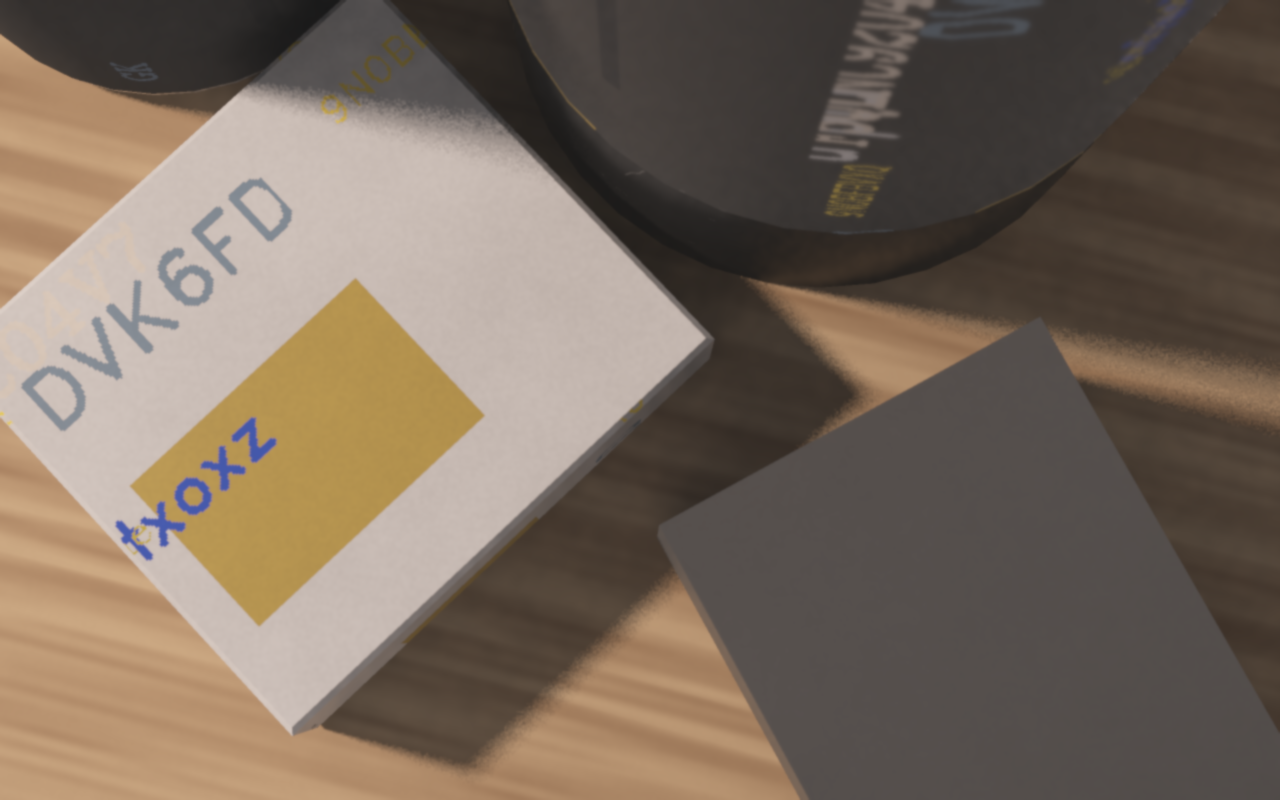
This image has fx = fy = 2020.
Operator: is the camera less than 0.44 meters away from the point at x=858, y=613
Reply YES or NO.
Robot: YES
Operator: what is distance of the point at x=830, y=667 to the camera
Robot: 0.240 meters
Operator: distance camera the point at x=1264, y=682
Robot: 0.277 meters
